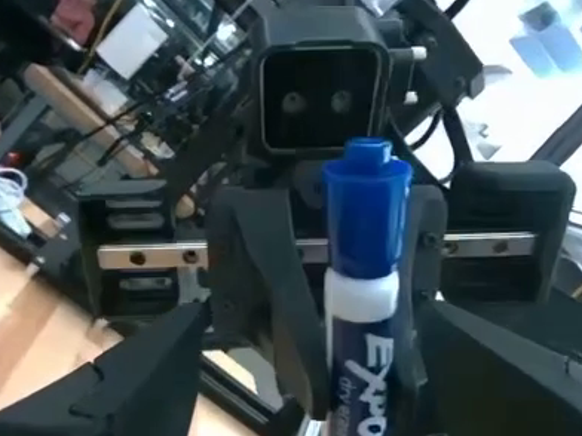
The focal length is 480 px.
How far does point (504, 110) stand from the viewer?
371.3 centimetres

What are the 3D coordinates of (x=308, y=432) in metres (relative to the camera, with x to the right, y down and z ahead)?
(0.024, 0.303, 0.665)

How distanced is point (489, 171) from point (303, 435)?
57.4cm

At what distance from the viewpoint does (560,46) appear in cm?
286.0

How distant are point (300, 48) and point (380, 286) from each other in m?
0.10

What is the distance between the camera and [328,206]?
4.27 inches

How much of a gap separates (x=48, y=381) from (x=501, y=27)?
3.41 meters

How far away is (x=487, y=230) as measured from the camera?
0.655ft

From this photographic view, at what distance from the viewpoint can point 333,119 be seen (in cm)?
19.6

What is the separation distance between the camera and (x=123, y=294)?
0.643 ft

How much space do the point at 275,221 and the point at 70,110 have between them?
1.78 m

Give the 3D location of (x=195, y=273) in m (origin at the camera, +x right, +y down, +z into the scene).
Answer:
(-0.039, 0.022, 0.191)

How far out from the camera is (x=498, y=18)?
124.46 inches

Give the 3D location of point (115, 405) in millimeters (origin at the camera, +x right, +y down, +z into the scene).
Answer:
(-22, 24, 59)

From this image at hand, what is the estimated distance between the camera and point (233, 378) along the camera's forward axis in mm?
728

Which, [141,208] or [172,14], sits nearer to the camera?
[141,208]

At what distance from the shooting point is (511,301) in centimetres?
20.3

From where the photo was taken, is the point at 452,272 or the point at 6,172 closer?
the point at 452,272

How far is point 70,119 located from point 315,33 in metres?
1.77

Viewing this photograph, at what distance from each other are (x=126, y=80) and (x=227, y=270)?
6.909 ft

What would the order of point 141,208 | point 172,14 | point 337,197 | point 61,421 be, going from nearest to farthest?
point 61,421 < point 337,197 < point 141,208 < point 172,14

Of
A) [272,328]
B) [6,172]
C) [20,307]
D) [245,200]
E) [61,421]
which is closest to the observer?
[61,421]

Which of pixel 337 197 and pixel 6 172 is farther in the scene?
pixel 6 172
